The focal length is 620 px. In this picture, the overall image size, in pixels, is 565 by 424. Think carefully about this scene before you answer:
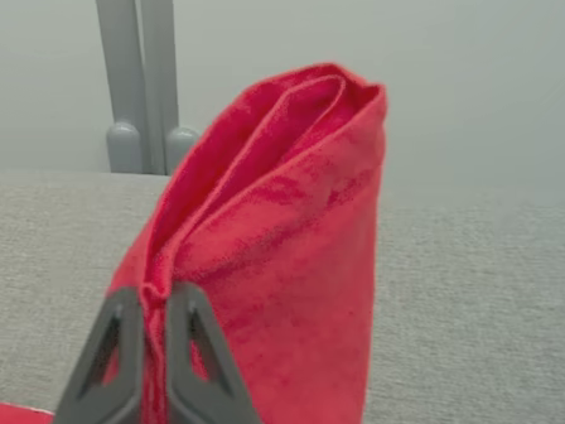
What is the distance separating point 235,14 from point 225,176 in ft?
1.66

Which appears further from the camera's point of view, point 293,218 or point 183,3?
point 183,3

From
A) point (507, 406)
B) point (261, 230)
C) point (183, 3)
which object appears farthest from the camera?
point (183, 3)

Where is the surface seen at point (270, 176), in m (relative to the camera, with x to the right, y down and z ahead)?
(-0.002, -0.007, 0.127)

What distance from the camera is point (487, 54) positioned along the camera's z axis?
0.62 m

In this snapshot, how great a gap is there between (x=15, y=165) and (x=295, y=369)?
67.2cm

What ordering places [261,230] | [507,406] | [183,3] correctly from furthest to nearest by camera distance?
[183,3]
[507,406]
[261,230]

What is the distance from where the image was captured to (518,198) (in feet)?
1.29

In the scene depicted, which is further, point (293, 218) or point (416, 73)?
point (416, 73)

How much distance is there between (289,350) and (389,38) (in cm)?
51.9

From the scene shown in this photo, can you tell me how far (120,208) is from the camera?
0.36 m

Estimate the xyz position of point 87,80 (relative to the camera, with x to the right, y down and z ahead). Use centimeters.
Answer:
(-20.5, -14.4, 65.1)

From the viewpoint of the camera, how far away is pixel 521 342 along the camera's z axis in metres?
0.29

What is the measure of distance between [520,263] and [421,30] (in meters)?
0.33

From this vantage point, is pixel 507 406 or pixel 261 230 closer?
pixel 261 230

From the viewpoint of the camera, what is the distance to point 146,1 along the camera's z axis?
59.4cm

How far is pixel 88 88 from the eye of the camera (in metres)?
0.66

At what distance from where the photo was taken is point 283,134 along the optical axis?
0.453ft

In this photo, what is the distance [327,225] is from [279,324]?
23mm

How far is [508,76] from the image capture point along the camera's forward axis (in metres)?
0.63

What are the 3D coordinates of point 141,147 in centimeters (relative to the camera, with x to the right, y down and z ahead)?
(-15.7, -7.5, 70.1)

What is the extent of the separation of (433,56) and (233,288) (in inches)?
21.31

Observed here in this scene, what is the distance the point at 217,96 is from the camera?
2.135ft
